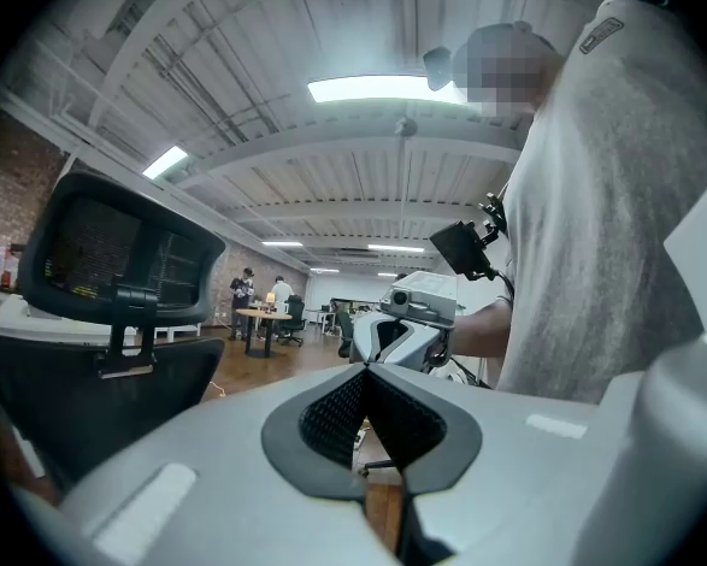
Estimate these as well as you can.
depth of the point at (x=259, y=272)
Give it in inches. 221.5 inches.
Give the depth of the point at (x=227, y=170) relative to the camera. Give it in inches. 81.0 inches.
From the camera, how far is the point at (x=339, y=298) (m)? 5.357 meters.
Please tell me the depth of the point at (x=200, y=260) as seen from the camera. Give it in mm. 275 millimeters.
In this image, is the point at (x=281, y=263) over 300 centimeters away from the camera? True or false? True.
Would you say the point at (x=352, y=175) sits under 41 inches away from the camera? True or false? False.
